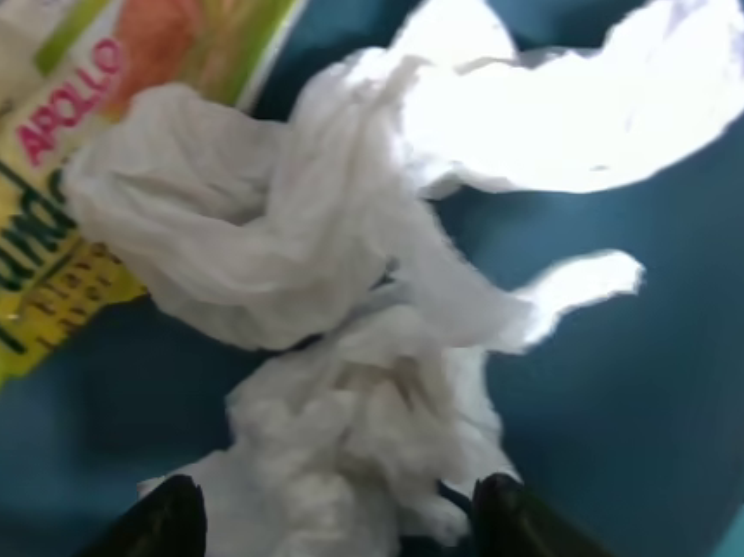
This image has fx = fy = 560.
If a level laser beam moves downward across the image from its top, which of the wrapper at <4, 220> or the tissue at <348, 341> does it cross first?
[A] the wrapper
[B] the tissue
A
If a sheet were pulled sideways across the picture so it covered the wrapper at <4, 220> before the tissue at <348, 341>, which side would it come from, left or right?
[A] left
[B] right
A
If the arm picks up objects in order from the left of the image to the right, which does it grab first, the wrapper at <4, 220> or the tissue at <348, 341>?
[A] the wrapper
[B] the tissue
A
